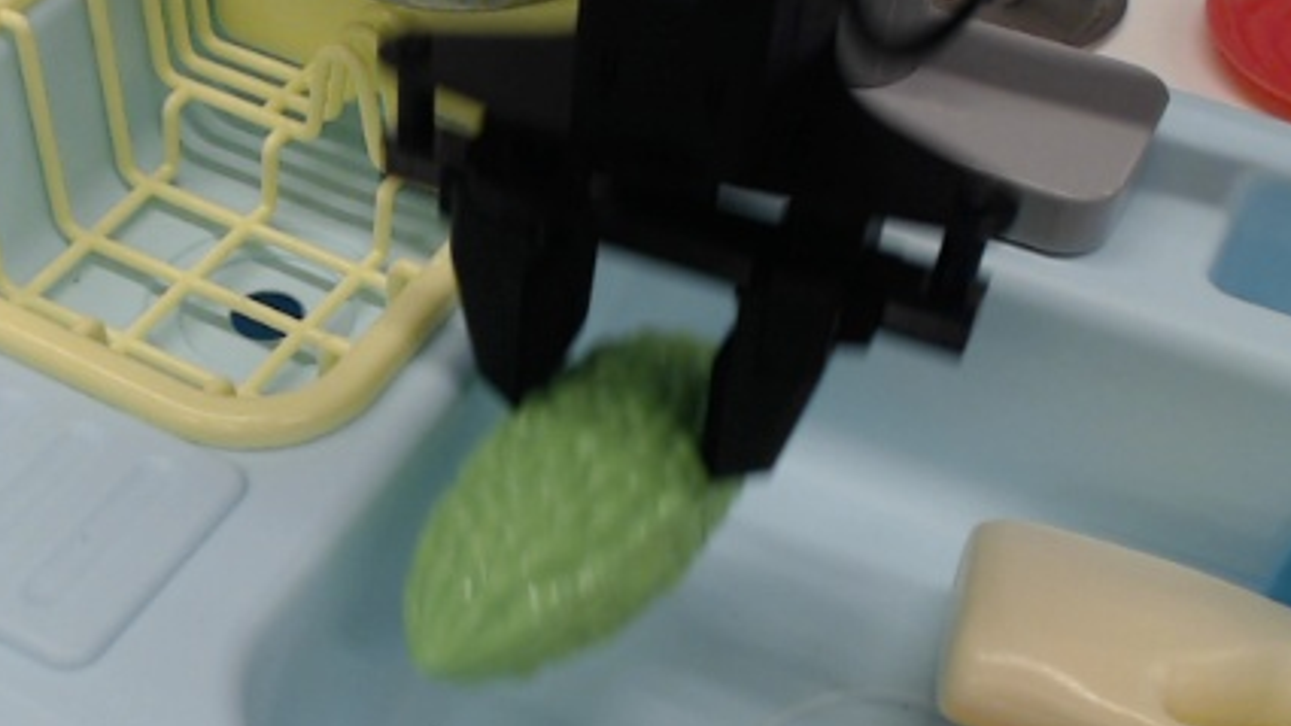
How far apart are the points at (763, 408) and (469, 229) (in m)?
0.056
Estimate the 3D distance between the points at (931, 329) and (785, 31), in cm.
5.3
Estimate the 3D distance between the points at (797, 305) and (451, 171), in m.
0.064
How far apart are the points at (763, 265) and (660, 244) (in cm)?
1.8
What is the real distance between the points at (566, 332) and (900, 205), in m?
0.082
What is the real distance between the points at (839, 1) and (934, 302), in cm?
5.1
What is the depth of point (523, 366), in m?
0.322
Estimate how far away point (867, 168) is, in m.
0.277
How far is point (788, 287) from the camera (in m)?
0.282
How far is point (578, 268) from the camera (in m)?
0.332
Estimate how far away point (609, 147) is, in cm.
28.1
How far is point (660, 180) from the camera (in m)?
0.278
